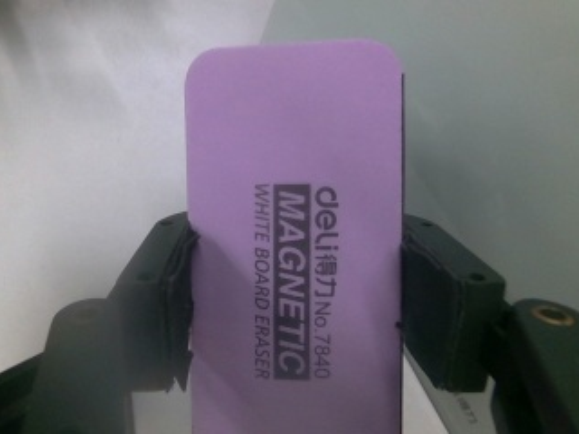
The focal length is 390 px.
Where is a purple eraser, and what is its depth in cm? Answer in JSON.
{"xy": [295, 107], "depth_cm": 7.9}
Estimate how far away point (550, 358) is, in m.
0.053
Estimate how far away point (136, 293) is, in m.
0.065
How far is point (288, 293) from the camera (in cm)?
8.1
